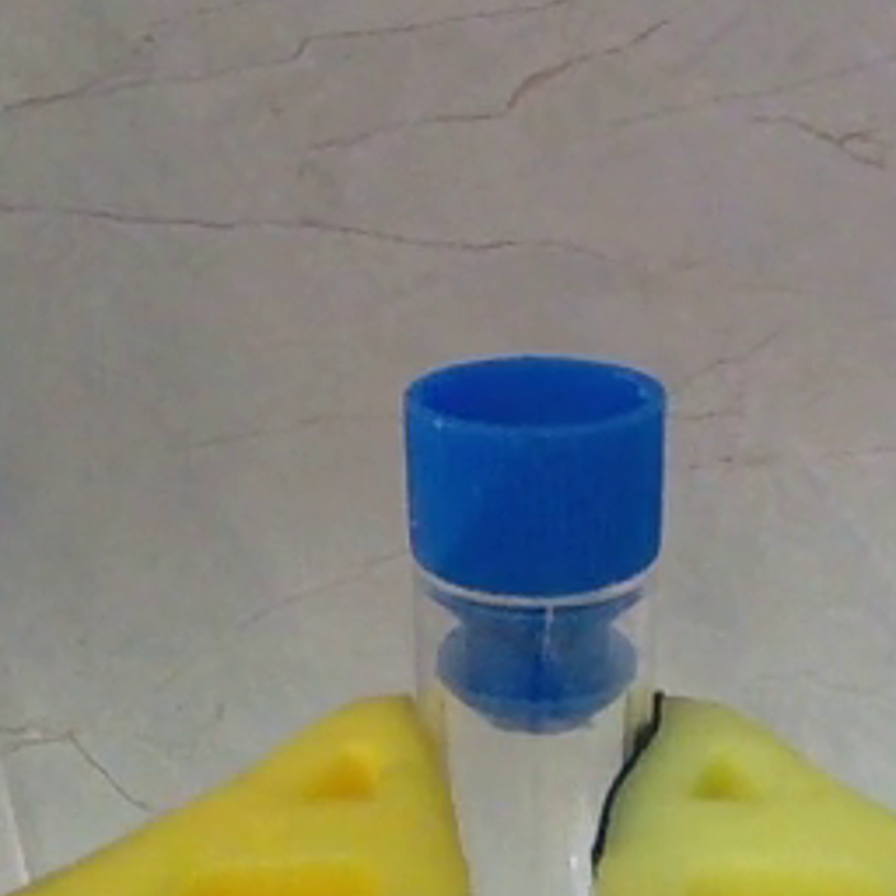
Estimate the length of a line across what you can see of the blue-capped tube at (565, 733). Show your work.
Physical size ≈ 1.2 cm
Opposite edges: (435, 733), (638, 733)
Size in pixels = 638 − 435 = 203 px
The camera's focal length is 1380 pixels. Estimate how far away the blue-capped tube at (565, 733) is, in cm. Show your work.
Distance = focal length × physical size ÷ size in pixels = 1380 × 1.2 ÷ 203 = 8.2 cm
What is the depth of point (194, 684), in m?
0.21
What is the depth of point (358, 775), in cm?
8.1
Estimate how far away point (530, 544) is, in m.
0.08
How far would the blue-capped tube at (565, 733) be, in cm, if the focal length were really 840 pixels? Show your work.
Distance = focal length × physical size ÷ size in pixels = 840 × 1.2 ÷ 203 = 5.0 cm
